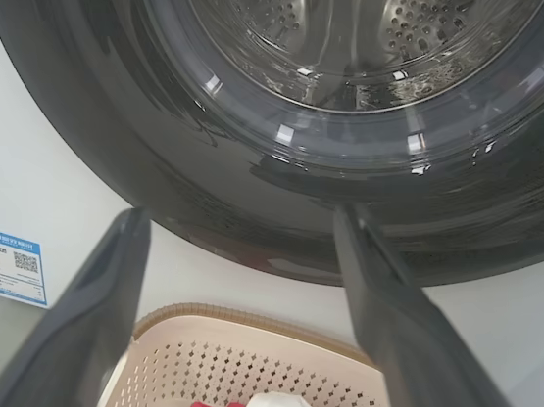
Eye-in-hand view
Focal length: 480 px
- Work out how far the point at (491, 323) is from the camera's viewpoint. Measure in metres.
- 0.449 m
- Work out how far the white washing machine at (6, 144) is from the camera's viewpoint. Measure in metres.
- 0.389 m
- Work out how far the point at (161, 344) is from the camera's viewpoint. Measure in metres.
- 0.457 m
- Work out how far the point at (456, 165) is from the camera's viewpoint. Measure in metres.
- 0.346 m
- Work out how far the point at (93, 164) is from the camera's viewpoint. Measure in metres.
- 0.350 m
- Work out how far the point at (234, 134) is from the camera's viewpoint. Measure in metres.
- 0.359 m
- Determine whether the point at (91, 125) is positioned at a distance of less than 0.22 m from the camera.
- No
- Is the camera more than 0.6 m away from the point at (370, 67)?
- No
